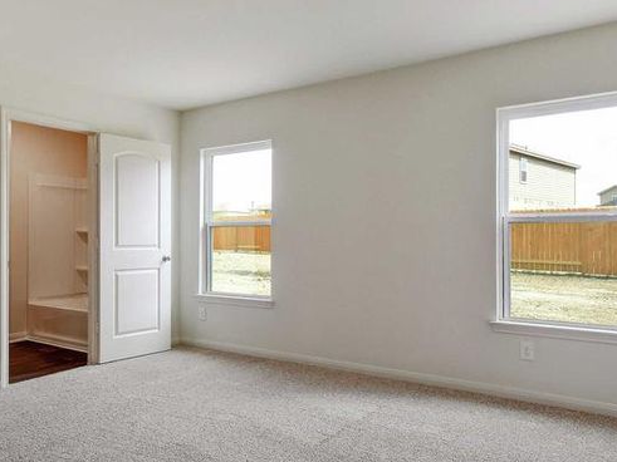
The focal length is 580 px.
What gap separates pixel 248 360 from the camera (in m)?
4.89

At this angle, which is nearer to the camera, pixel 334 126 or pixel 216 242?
pixel 334 126

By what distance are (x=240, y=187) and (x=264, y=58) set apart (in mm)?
1542

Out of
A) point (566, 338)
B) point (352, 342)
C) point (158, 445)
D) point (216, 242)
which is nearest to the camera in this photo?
point (158, 445)

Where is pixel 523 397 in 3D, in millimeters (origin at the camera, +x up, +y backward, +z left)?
(-1065, -3833, -1369)

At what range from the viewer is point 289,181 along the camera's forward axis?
4920 mm

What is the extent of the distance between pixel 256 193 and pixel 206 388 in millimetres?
1891

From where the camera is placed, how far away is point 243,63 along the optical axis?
4167 millimetres

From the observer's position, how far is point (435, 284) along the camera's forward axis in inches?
164

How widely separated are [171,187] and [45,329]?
2.11m

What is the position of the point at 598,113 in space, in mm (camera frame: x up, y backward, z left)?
(732, -3689, -1791)

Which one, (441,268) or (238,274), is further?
(238,274)

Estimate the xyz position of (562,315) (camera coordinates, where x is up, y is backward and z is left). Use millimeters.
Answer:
(-533, -3784, -1596)

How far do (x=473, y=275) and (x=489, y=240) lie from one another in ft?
0.86

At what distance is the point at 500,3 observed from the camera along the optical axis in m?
3.20

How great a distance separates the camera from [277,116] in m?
5.00

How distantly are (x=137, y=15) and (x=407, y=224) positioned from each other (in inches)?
92.0

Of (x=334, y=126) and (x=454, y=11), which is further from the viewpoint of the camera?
(x=334, y=126)

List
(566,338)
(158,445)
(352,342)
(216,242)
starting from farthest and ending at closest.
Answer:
(216,242) → (352,342) → (566,338) → (158,445)

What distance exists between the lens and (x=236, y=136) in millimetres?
5233

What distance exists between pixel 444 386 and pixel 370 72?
2364mm

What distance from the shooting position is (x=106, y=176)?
188 inches

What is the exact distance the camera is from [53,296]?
20.2 feet
